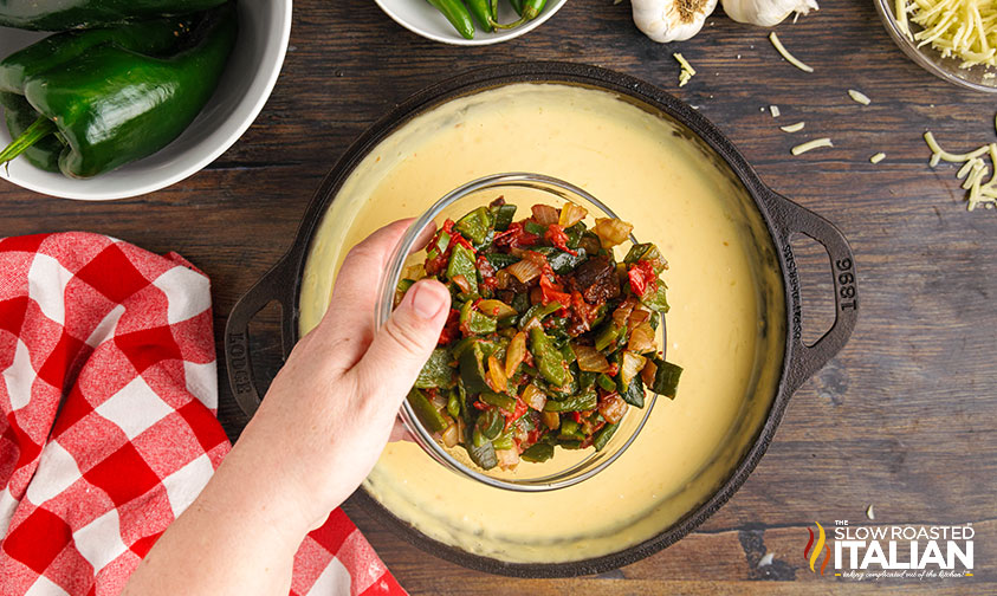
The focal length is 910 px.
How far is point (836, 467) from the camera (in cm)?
56.8
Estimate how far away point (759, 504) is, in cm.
56.9
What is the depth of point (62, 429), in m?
0.525
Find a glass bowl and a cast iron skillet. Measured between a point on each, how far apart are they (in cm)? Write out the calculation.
Glass bowl: pixel (412, 253), depth ~ 47.2 cm
Cast iron skillet: pixel (698, 124), depth ~ 48.5 cm
Offset across the image ~ 16.6 cm
Depth offset = 48.5 - 47.2 = 1.3 cm
Straight-line distance = sqrt(offset across the image**2 + depth offset**2) = sqrt(16.6**2 + 1.3**2) = 16.7 cm
